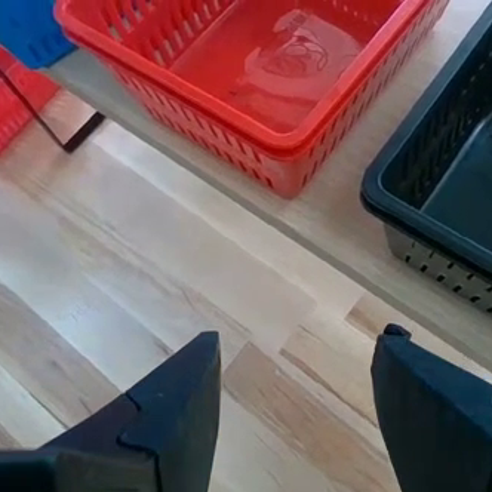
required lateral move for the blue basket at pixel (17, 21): Left.
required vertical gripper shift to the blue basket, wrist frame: Up by 0.087 m.
